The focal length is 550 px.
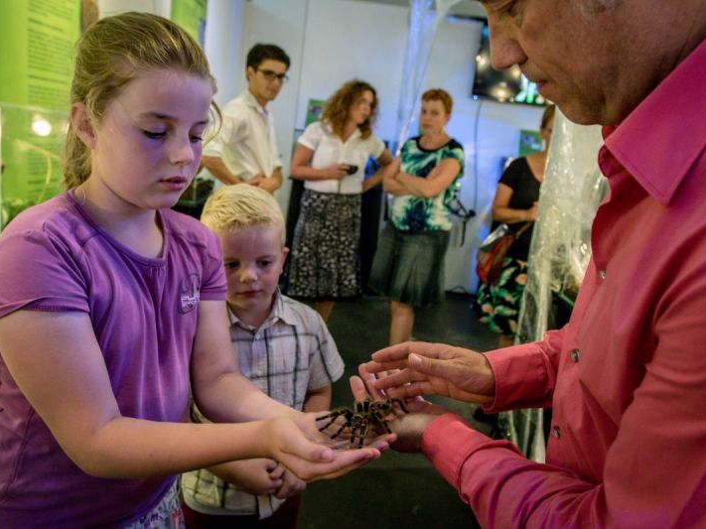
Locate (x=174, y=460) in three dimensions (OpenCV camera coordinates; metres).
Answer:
(-0.31, 0.34, 0.96)

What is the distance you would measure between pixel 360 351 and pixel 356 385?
10.1ft

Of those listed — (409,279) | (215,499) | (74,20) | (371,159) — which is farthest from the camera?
(371,159)

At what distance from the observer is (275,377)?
1614 millimetres

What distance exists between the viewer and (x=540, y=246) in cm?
276

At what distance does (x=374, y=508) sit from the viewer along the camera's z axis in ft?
8.89

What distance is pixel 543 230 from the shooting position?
9.01 feet

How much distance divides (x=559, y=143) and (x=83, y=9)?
237 cm

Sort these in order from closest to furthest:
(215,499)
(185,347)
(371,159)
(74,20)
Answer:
1. (185,347)
2. (215,499)
3. (74,20)
4. (371,159)

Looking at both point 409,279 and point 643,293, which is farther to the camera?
point 409,279

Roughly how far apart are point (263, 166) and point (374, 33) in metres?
3.35

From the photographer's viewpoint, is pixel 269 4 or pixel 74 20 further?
pixel 269 4

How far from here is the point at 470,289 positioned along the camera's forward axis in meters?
7.07

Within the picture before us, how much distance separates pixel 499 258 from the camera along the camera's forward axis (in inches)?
138

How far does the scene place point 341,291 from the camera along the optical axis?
4.24m

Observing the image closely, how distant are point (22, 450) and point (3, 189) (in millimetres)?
1469

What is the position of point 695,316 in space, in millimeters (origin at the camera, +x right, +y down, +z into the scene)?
(378, 57, 613)

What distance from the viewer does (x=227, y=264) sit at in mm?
1633

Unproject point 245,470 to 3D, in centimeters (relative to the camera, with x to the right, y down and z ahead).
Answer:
(-26, 50, 133)

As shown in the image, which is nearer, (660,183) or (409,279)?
(660,183)

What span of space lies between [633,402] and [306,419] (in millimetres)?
617

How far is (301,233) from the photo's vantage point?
13.8ft

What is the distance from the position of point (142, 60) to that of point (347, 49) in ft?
19.8
